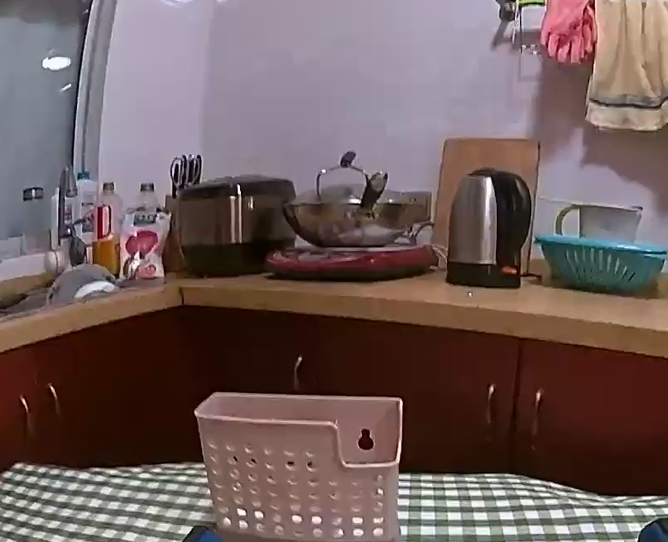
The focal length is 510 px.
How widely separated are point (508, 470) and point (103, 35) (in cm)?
173.9

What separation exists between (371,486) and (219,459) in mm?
141

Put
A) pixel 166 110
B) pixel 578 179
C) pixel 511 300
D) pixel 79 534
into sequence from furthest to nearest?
pixel 166 110 → pixel 578 179 → pixel 511 300 → pixel 79 534

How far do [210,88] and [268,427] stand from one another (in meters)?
1.67

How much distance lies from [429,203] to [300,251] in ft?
1.37

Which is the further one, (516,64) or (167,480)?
(516,64)

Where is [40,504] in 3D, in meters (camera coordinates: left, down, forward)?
(0.390, 0.261, 0.520)

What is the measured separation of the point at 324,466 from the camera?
40.9 cm

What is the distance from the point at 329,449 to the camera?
1.333ft

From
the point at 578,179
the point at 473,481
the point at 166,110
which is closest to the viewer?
the point at 473,481

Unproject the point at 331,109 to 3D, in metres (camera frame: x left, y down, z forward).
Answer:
(0.023, -0.499, 1.514)

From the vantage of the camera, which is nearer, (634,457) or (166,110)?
(634,457)

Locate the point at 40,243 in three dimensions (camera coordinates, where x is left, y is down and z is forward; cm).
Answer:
(91.7, -13.7, 139.6)

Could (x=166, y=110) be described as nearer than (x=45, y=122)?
No

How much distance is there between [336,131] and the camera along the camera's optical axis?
59.30 inches

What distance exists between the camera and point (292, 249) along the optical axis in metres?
1.14

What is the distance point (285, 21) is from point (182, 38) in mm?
402

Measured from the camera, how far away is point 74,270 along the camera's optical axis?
105.8 cm

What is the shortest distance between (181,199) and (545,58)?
3.174ft

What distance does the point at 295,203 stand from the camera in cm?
112.1

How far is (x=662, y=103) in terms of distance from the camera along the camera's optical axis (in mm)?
936

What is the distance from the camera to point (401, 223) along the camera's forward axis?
43.95 inches

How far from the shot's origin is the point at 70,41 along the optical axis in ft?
4.97
